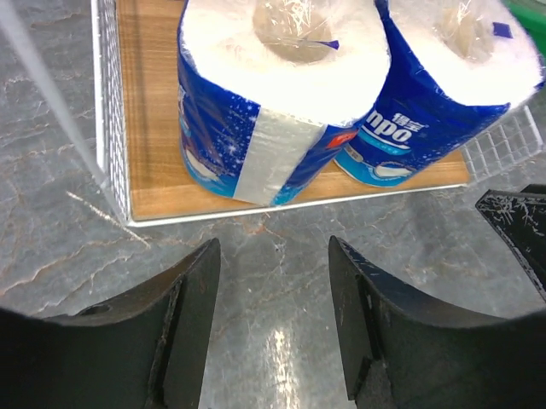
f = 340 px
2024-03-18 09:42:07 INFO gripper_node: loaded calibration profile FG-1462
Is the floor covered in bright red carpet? No, the floor is grey and looks hard and shiny.
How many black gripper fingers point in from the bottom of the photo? Two
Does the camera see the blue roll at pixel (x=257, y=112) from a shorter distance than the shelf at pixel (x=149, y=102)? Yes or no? yes
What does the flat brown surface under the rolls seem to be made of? Wood
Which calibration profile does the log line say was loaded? FG-1462
